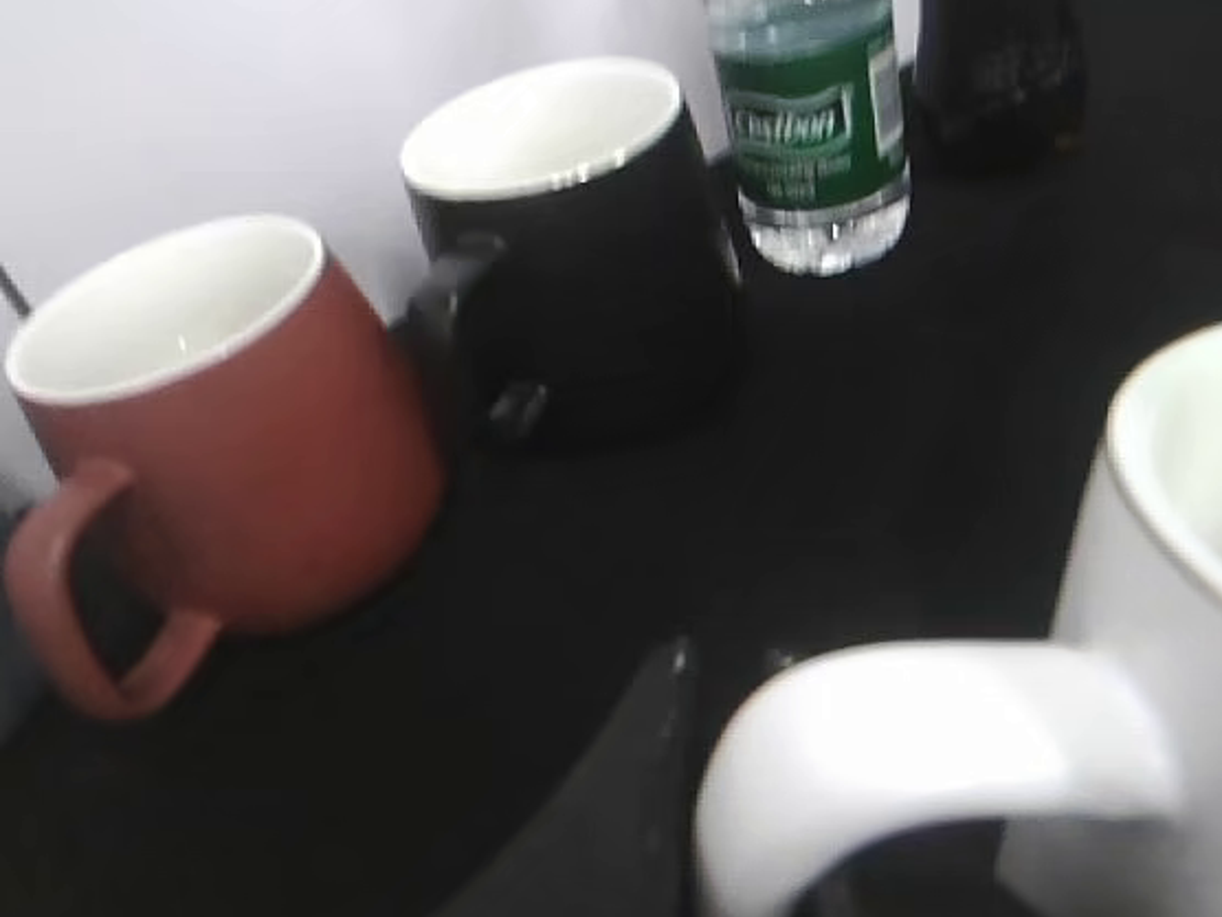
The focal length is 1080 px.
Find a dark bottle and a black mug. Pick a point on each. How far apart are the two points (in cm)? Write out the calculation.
Dark bottle: at (994, 45), depth ≈ 32.0 cm
Black mug: at (583, 242), depth ≈ 24.3 cm
Gap in the image plane ≈ 13.4 cm
Depth gap = 32.0 − 24.3 = 7.7 cm
Total distance = √(gap in the image plane² + depth gap²) = √(13.4² + 7.7²) = 15.5 cm
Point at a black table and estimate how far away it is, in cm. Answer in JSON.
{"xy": [880, 451], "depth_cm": 24.8}
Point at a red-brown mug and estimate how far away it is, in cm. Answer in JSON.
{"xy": [223, 440], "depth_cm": 21.5}
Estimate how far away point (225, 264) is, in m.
0.256
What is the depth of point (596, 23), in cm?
35.9
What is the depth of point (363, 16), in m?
0.318
